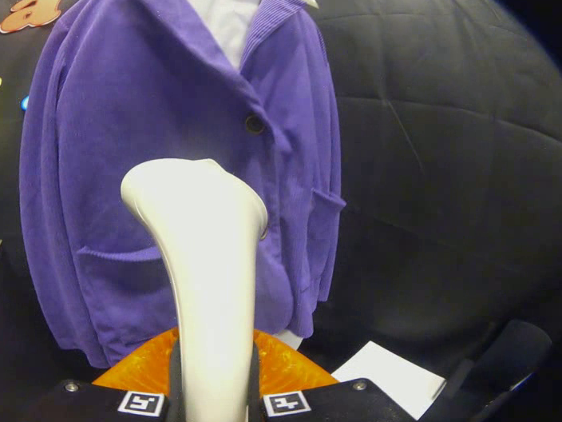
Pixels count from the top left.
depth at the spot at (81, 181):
6.8 in
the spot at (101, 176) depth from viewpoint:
7.2 in
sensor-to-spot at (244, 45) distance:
9.3 in
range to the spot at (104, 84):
6.3 in
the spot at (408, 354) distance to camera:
27.6 in
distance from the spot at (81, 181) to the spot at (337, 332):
38.6 in
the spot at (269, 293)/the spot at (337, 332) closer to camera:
the spot at (269, 293)
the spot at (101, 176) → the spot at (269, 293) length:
9.3 in
